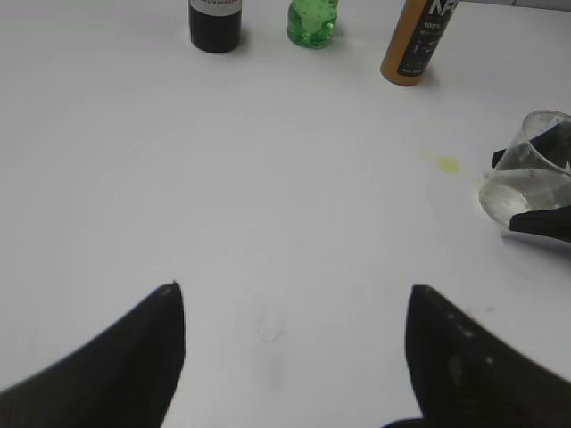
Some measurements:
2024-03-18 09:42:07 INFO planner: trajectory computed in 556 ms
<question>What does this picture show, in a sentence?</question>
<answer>It shows a white tabletop seen from a gripper's camera, with a few containers along the top edge and a clear cup at the right.</answer>
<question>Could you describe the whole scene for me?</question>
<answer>A mostly bare white surface fills the view, with the lower parts of a black item, a translucent green item and a brown item with white lettering along the top edge. A clear cup lies tipped at the right, with dark pointed shapes beside it. Blurry dark shapes rise from the bottom of the frame, and there is a small yellow mark on the surface near the cup.</answer>
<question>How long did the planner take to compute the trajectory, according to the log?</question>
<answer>556 ms</answer>
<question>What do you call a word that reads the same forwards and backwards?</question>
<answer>It is called a palindrome.</answer>
<question>I want to know how far the spot at pixel [459, 314] is from the camera. In centimetres, please.</question>
<answer>10.0 cm.</answer>
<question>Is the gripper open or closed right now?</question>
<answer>The gripper looks open, with a wide gap between the two blurry dark shapes at the bottom.</answer>
<question>Tell me how far into the scene the cup near [529, 175] sits, measured from the camera. In centimetres, please.</question>
<answer>35.7 cm.</answer>
<question>What's the spatial distance between the spot at pixel [45, 255] and the cup near [529, 175]? In centimetres, please.</question>
<answer>38.6 cm.</answer>
